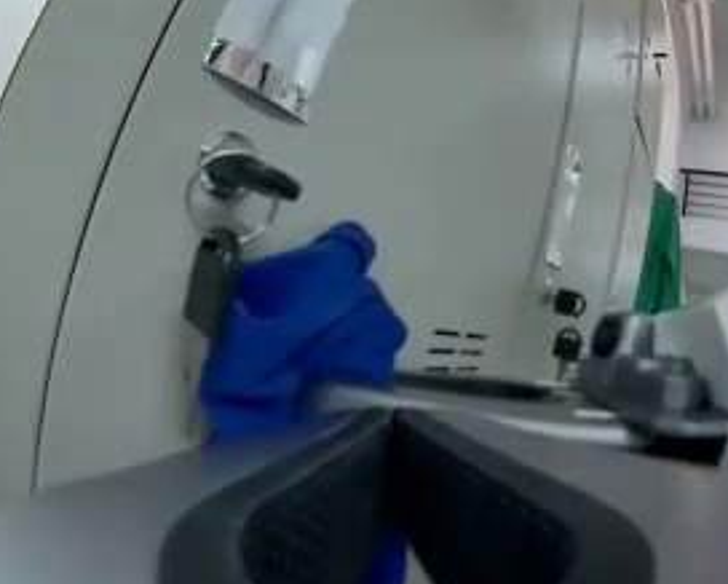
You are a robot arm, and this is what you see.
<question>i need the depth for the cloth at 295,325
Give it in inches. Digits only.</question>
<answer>5.0</answer>
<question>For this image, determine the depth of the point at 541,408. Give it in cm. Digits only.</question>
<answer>10.5</answer>
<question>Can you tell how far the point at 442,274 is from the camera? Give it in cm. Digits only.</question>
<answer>22.0</answer>
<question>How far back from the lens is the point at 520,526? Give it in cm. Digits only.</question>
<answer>7.0</answer>
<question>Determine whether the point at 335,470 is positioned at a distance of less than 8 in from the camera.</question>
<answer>yes</answer>
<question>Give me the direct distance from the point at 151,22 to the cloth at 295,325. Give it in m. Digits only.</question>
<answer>0.101</answer>
